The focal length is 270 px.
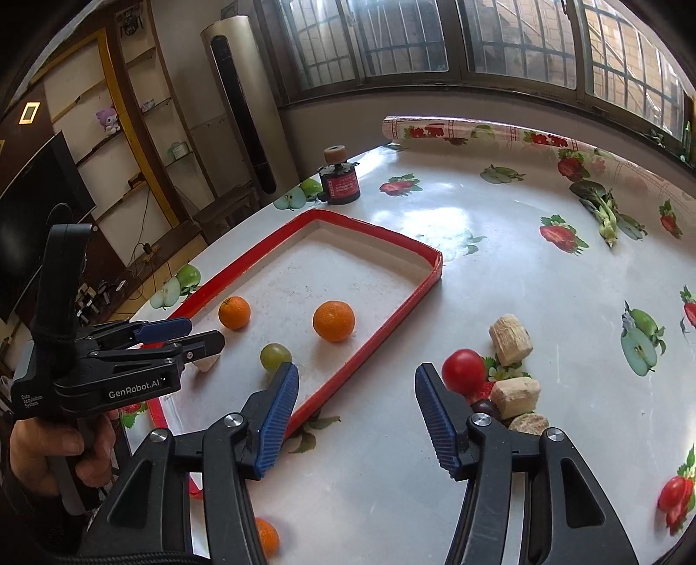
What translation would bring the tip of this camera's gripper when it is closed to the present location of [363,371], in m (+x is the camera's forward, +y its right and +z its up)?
(0.080, 0.006, -0.021)

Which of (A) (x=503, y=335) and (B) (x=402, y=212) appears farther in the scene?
(B) (x=402, y=212)

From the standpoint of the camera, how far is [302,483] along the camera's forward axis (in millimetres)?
154

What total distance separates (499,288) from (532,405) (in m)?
0.128

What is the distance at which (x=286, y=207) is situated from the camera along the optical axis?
0.416 meters

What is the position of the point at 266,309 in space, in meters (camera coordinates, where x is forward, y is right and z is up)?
(0.275, -0.095, -0.011)

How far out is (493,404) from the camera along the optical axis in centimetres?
14.6

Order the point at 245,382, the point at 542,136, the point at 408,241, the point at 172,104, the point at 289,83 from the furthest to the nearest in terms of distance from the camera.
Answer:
the point at 289,83
the point at 172,104
the point at 542,136
the point at 408,241
the point at 245,382

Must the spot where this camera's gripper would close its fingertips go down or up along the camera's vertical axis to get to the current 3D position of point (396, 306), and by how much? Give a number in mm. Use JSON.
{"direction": "up", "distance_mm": 30}

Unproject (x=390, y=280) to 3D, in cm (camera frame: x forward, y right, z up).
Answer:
(26.8, 3.6, 1.9)

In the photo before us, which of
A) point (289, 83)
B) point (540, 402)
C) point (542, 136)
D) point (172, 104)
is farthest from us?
point (289, 83)

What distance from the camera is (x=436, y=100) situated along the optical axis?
1019 millimetres

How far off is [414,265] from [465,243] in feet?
0.240

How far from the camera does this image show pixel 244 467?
6.1 cm

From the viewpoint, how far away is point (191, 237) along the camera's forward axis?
1489 millimetres

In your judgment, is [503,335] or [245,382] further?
[245,382]

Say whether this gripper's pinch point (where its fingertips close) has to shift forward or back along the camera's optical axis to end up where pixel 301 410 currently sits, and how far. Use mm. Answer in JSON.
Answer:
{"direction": "forward", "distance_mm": 35}

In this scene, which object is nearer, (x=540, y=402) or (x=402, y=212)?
(x=540, y=402)

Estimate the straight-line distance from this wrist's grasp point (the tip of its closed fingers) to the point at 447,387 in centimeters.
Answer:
8.4

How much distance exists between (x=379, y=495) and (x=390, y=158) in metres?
0.570

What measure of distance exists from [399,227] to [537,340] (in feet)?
0.705

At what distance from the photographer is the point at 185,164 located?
4.836ft

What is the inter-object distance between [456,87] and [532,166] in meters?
0.909

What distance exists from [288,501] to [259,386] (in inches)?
4.03

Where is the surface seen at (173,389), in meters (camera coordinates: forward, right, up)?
(0.121, -0.103, -0.051)

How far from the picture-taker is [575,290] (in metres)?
0.208

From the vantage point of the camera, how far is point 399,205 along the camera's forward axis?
37.2 centimetres
